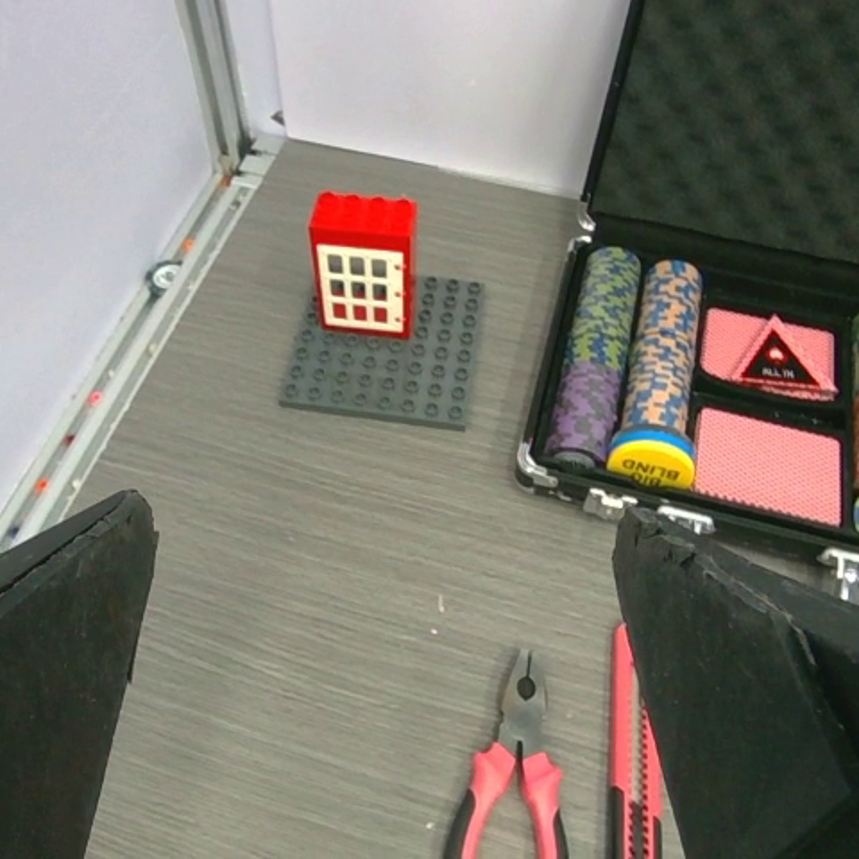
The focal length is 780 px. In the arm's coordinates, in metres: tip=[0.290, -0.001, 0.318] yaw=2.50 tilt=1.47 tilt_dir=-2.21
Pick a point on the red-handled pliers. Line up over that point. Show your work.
Red-handled pliers: pixel (518, 750)
Where the gripper would land: (383, 799)
Gap right in the picture: about 0.070 m
Gap up in the picture: about 0.021 m
Picture right, in the arm's axes = (cos(yaw), sin(yaw)) = (cos(2.50), sin(2.50)) = (-0.801, 0.598)
Picture up, in the arm's axes = (-sin(yaw), cos(yaw)) = (-0.598, -0.801)
Move = gap right * picture right + gap up * picture up = 0.070 * (-0.801, 0.598) + 0.021 * (-0.598, -0.801) = (-0.069, 0.025) m
Target = tip + move = (0.290, -0.001) + (-0.069, 0.025) = (0.221, 0.024) m
Length of the move = sqrt((-0.069)^2 + 0.025^2) = 0.073 m
Already lined up (within 0.02 m)? 0.073 >= 0.02, so no
